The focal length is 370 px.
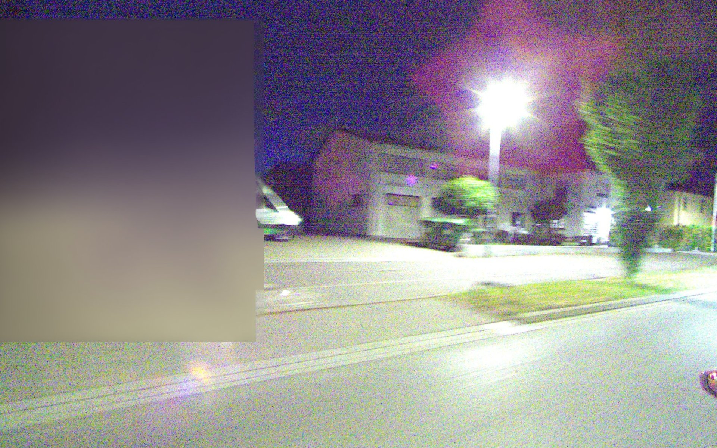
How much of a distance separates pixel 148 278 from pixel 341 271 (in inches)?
169

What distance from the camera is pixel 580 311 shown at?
668cm

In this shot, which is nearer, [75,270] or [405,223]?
[75,270]

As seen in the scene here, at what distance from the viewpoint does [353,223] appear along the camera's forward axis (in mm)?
25539

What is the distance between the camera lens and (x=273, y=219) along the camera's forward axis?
1649cm

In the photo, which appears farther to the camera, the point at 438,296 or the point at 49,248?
the point at 49,248

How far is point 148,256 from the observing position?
379 inches

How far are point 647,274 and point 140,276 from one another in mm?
13154

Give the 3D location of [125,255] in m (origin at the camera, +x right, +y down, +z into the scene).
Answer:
(-6.11, 0.71, 9.54)

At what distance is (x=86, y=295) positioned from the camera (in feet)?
19.7

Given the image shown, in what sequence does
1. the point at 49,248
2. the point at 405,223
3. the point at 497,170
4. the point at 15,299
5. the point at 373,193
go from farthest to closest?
the point at 497,170 > the point at 405,223 > the point at 373,193 > the point at 49,248 > the point at 15,299

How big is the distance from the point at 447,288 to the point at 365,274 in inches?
83.0

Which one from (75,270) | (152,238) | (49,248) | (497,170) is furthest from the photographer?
(497,170)

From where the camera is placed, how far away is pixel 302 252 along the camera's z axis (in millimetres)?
12372

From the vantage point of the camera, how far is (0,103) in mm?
7540

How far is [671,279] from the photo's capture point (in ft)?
32.5

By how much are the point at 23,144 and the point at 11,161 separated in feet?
2.06

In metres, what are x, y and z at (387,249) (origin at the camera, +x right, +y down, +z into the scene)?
(1.06, 0.89, 14.81)

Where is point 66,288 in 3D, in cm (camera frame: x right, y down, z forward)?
(-502, 101, 626)

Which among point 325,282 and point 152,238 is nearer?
point 325,282

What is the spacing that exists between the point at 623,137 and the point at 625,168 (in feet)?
2.46

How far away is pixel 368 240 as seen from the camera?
741 inches

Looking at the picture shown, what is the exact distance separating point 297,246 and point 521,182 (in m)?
24.1
